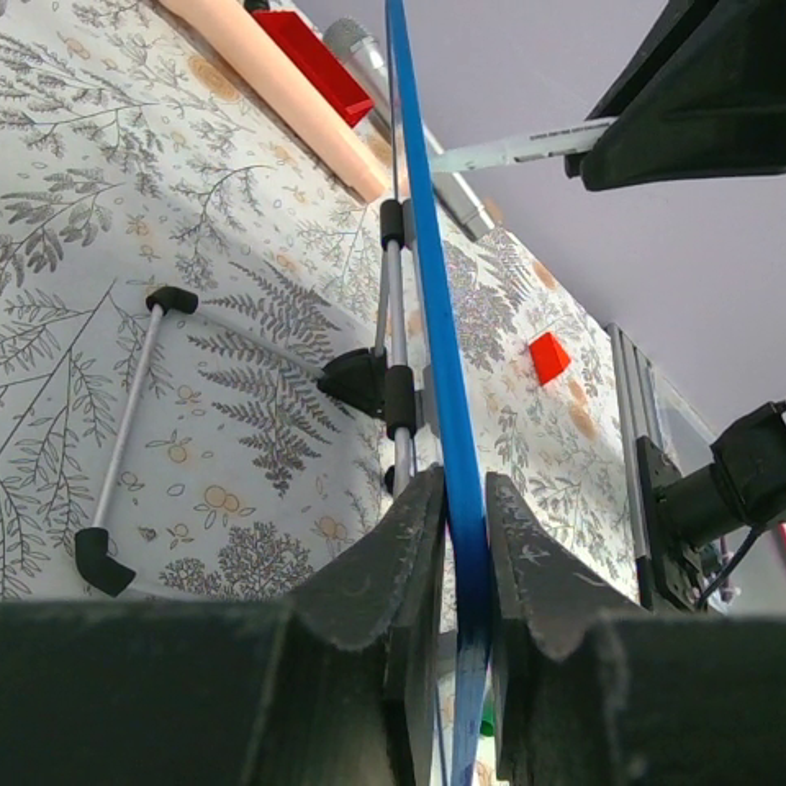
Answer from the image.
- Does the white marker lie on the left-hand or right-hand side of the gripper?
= right
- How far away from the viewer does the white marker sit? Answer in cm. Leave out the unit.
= 25.6
